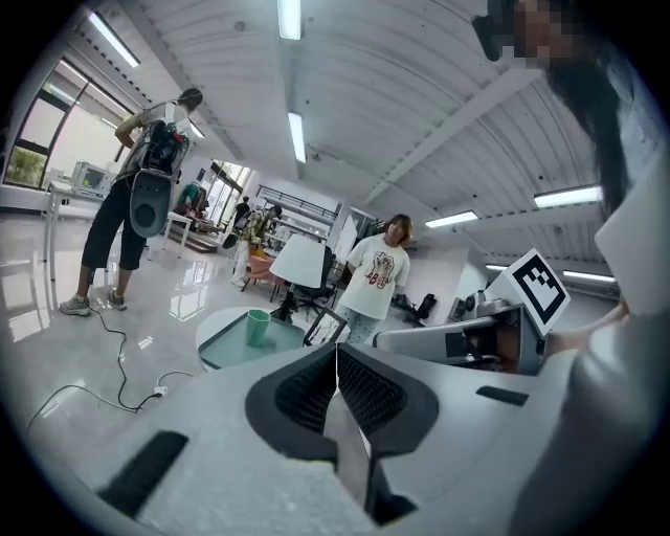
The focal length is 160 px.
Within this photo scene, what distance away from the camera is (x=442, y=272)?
4.288 meters

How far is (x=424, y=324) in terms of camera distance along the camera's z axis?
4.259 meters

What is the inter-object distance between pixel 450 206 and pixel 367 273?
2837 millimetres

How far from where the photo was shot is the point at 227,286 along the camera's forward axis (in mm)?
2215

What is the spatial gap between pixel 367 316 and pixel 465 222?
10.747 feet

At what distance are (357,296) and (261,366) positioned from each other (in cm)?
111.8

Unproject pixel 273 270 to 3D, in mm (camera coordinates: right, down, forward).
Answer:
(-221, 11, 547)

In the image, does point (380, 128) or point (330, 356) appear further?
point (380, 128)

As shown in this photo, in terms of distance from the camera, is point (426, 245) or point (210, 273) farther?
point (426, 245)

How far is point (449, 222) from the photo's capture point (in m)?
2.555

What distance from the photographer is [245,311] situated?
56.0 cm

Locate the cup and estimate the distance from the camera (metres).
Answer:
[258,327], 0.383 metres

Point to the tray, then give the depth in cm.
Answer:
(222, 354), 31.0 cm

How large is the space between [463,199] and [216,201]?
254.28 inches

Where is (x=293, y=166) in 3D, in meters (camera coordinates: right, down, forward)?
(-1.003, -2.446, 3.389)

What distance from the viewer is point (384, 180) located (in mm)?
2647

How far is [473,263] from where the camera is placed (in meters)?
3.752

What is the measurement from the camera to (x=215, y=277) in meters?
2.283

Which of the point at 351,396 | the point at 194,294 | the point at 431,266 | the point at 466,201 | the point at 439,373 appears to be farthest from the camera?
the point at 431,266
